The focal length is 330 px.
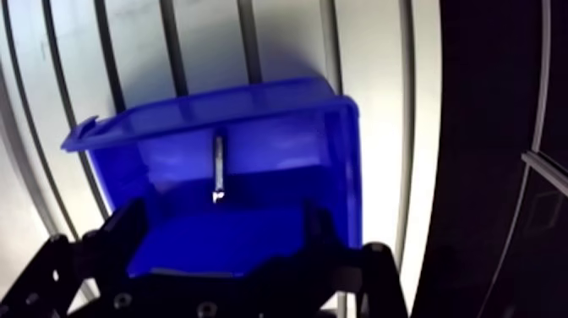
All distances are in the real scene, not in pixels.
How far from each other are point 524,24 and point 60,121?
148.7 cm

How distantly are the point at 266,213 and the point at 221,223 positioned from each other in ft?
0.107

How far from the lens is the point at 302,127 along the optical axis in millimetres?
210

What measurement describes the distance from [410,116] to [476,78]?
3.749 ft

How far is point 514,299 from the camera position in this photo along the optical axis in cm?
167.7

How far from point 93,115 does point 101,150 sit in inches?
1.72

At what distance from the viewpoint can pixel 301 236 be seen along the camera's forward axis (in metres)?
0.205

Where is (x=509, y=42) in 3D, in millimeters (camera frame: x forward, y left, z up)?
(992, -919, 503)

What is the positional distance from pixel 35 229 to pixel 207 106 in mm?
249

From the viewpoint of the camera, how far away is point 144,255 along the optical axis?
20.9cm

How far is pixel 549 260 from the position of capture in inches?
59.06

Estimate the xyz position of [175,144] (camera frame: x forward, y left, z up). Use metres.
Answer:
(0.218, 0.074, 0.016)

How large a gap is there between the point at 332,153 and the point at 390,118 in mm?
47

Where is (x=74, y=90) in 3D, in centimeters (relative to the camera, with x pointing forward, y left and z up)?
(20.3, 15.5, 5.8)

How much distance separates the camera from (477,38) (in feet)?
3.281

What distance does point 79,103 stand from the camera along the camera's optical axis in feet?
0.682

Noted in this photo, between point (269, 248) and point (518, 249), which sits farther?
point (518, 249)

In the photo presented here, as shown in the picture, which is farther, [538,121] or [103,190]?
[538,121]

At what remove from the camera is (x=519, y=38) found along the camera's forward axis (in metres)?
0.978

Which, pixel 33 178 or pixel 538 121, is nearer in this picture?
pixel 33 178

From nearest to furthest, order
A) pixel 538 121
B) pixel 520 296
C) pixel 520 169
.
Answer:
1. pixel 538 121
2. pixel 520 169
3. pixel 520 296

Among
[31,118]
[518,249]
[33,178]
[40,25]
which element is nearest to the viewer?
[40,25]

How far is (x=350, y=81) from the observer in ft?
0.652
